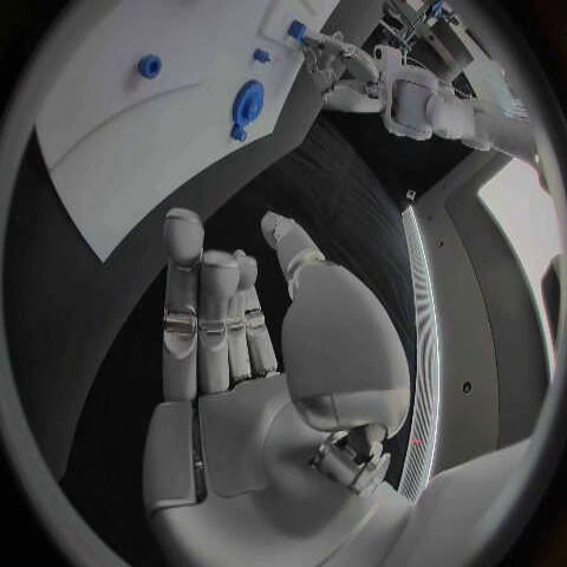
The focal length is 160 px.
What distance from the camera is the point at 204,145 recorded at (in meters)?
0.169

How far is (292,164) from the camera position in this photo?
1.148 meters

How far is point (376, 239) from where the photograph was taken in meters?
1.335

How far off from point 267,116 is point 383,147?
2744mm

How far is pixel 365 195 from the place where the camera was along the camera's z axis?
1594mm

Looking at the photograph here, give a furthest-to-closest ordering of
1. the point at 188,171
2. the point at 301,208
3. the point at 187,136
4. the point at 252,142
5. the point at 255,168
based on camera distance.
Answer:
the point at 301,208, the point at 255,168, the point at 252,142, the point at 188,171, the point at 187,136

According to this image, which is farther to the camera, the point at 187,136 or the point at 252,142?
the point at 252,142

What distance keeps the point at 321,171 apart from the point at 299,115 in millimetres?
1059

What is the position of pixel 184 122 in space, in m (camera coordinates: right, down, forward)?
(-0.098, -0.135, 0.117)

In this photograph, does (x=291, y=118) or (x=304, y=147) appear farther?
(x=304, y=147)

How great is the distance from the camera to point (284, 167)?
1091 mm

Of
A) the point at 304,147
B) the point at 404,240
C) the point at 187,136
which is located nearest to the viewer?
the point at 187,136

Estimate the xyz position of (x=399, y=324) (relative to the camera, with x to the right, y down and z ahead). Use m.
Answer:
(1.009, 0.274, 1.086)

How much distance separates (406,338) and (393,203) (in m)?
1.965

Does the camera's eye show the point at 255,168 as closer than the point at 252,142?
No

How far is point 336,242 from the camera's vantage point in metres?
1.040

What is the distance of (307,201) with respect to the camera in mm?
1063

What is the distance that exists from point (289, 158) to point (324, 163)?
1.503ft

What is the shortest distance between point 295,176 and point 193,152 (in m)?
1.109

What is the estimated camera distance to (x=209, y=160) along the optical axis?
19.9cm

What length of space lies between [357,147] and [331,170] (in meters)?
1.361

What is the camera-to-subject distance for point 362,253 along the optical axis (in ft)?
3.741

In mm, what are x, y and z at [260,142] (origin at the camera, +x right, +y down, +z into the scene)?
(-44, -267, 319)
